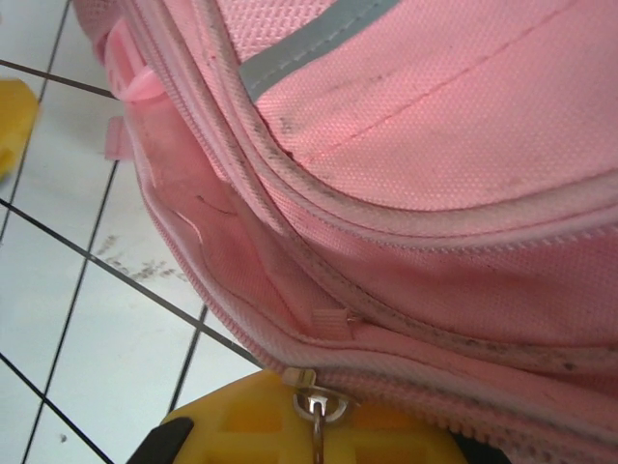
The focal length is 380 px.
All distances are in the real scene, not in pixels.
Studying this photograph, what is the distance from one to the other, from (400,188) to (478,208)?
0.016 meters

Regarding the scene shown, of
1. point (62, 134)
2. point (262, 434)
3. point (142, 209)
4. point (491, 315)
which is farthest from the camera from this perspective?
point (62, 134)

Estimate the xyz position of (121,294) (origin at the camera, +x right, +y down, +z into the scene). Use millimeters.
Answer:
(-110, 34, 223)

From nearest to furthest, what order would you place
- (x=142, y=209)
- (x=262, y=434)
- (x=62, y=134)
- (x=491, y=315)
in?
(x=262, y=434), (x=491, y=315), (x=142, y=209), (x=62, y=134)

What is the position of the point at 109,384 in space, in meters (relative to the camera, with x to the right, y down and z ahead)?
(-0.117, 0.087, 0.221)

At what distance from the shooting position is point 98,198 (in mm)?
238

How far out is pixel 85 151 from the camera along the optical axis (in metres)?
0.247

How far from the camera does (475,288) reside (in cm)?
8.0

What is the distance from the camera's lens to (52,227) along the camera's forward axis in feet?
0.841

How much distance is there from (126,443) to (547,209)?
0.778 feet

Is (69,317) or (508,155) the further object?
(69,317)

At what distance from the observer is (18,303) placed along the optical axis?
267 mm

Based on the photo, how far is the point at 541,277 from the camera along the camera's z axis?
0.073 m

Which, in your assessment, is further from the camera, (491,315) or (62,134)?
(62,134)

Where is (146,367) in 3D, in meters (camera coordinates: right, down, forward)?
(-0.090, 0.073, 0.209)

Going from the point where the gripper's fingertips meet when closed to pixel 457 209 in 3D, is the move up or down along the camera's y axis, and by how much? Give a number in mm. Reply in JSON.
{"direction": "up", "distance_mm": 40}

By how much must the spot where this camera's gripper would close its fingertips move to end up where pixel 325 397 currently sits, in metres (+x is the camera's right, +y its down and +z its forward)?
(0.001, -0.005, -0.023)

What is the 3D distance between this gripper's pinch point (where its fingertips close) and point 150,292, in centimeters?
15.0

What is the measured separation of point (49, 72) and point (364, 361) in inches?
12.29

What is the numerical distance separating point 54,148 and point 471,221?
28.7 cm

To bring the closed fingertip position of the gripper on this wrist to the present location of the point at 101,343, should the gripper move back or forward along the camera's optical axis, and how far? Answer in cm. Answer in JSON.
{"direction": "forward", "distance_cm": 13.4}

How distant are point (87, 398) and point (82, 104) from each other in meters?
0.188

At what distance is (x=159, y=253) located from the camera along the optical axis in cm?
21.1

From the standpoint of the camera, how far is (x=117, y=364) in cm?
22.0

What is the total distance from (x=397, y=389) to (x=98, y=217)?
22.6 centimetres

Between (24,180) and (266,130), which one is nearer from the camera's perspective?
(266,130)

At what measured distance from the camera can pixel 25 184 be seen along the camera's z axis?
0.275 meters
